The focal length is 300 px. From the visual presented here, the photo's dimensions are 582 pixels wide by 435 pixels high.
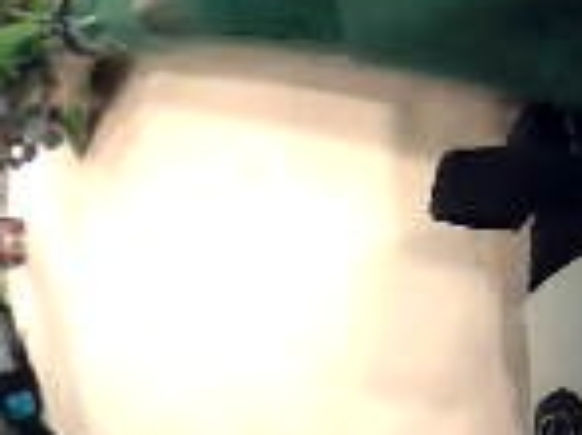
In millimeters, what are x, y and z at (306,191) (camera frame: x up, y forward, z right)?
(9, 103, 5)

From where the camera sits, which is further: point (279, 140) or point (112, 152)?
point (112, 152)

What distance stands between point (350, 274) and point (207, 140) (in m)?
0.081

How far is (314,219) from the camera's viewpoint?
101mm

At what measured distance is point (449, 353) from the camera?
79mm

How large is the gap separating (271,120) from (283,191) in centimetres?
2.7

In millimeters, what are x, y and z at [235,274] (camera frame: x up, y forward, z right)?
(-23, 121, -22)

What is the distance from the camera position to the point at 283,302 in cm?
10.9

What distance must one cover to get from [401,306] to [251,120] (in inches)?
3.31

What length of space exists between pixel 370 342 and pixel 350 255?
0.095ft

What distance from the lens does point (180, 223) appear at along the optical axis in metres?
0.137

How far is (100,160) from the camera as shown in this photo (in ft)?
0.591

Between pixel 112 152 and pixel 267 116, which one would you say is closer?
pixel 267 116

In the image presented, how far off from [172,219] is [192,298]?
0.129 ft

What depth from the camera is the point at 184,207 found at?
135mm

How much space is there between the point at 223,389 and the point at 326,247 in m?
0.088

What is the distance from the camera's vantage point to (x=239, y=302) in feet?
0.394

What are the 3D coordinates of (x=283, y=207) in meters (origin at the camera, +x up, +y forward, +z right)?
(0.004, 0.108, -0.003)

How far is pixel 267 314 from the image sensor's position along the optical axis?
4.44 inches

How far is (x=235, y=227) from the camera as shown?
0.393 ft

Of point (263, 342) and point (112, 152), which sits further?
point (112, 152)
